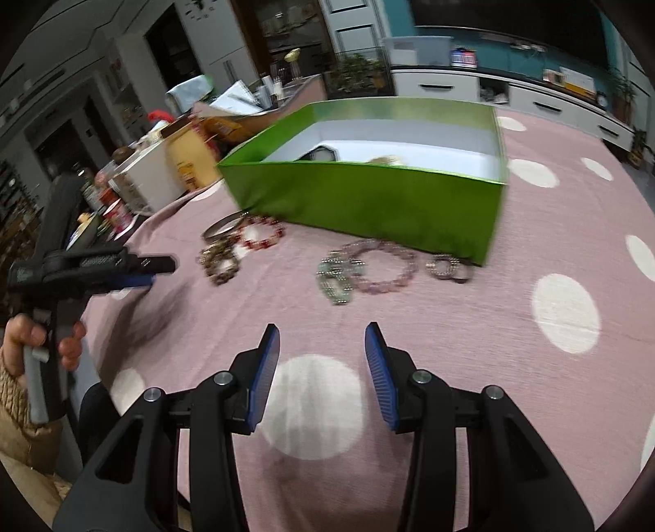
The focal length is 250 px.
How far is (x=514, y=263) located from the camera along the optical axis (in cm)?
16.0

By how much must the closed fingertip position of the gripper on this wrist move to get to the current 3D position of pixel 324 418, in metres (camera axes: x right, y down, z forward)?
(-0.001, 0.055, 0.002)

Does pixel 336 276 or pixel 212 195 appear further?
pixel 212 195

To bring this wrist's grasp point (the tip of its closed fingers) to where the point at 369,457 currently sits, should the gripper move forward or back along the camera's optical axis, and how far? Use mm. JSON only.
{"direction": "back", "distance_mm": 20}

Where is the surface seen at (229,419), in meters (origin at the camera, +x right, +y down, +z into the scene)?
(-0.029, 0.046, 0.062)

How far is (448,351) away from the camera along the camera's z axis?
138 mm

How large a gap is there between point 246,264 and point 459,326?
193 millimetres

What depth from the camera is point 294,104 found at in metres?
0.45

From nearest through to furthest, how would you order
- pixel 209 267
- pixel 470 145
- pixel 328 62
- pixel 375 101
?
pixel 209 267
pixel 470 145
pixel 375 101
pixel 328 62

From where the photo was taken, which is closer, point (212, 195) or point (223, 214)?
point (223, 214)

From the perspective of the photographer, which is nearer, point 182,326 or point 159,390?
point 159,390

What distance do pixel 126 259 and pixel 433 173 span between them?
232 millimetres

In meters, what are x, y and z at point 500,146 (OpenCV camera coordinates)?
(0.135, -0.091, 0.141)

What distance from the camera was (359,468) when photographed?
106 mm

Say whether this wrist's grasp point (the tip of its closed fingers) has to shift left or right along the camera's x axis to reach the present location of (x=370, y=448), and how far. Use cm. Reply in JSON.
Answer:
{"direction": "right", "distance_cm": 2.5}

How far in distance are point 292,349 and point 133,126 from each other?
4.51 meters

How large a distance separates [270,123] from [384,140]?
251 millimetres

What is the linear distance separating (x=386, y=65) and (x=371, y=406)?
206.7cm

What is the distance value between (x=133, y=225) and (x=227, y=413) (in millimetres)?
564

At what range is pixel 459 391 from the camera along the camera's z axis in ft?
0.23

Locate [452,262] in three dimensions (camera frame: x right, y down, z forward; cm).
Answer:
(9.9, -0.2, 17.6)

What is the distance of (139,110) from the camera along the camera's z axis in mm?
2378

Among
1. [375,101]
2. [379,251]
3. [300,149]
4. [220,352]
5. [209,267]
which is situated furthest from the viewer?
[300,149]

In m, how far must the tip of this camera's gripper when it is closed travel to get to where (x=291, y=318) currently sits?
0.06

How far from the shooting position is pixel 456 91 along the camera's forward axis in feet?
4.04

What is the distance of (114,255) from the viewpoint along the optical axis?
0.484 feet

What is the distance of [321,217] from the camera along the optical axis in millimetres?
228
